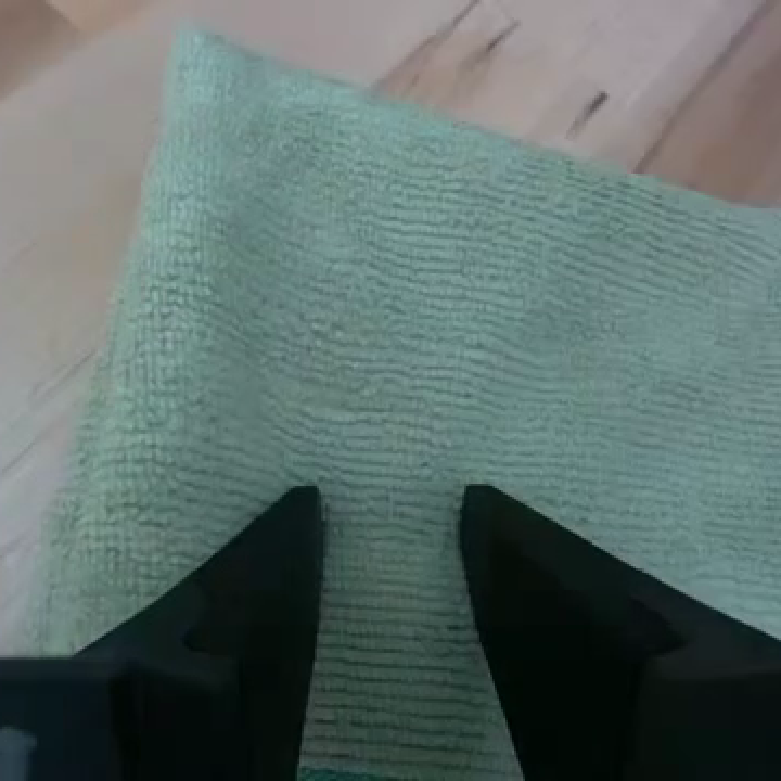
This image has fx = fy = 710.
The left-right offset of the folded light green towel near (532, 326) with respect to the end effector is 28 mm to the right.
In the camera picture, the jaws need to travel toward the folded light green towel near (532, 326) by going up.
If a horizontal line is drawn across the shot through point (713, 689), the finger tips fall above it.
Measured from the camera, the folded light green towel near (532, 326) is 126 mm away.
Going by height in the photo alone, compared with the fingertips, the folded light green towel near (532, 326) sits higher.
